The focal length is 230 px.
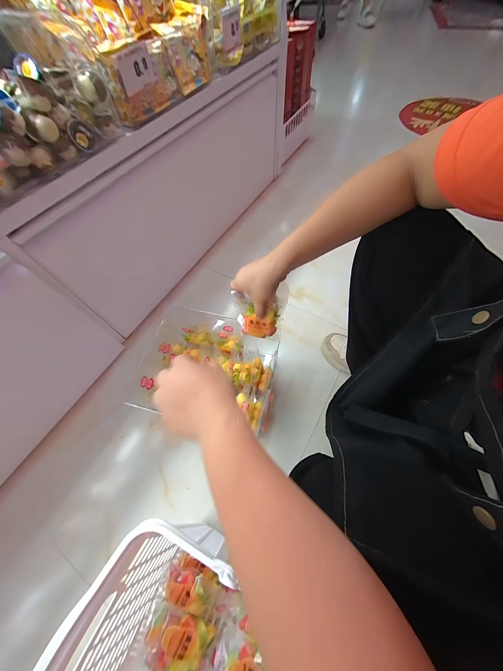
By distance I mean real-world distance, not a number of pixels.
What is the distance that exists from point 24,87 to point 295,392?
745 mm

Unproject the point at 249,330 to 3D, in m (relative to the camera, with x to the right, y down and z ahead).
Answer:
(-0.003, -0.010, 0.447)

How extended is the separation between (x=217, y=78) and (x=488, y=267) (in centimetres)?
74.0

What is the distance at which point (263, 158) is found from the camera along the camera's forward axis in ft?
3.053

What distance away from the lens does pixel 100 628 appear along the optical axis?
29.9 cm

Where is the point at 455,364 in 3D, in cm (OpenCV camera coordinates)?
(27.1, 3.9, 30.4)

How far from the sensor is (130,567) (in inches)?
12.22

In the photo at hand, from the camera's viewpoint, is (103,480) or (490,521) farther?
(103,480)

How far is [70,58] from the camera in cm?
43.0

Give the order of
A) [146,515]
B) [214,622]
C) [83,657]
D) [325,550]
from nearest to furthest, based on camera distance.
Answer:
[325,550]
[83,657]
[214,622]
[146,515]

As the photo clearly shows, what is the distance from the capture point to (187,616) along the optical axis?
0.379 m

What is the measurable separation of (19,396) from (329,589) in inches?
27.09

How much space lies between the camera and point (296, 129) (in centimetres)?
98.7

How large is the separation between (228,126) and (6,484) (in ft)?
3.658

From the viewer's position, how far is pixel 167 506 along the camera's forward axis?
49.5cm

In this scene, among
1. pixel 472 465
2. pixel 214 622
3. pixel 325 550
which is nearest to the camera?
pixel 325 550

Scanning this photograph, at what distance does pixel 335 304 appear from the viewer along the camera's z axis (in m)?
0.723

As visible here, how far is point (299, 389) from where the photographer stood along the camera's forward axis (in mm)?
618

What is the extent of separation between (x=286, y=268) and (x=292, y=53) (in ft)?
3.252

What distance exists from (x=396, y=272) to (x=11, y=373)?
0.772 m

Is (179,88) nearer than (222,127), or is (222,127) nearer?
(179,88)

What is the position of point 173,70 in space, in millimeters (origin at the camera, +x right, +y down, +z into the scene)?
(-171, -582, 504)

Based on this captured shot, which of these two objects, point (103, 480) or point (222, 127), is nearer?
point (103, 480)
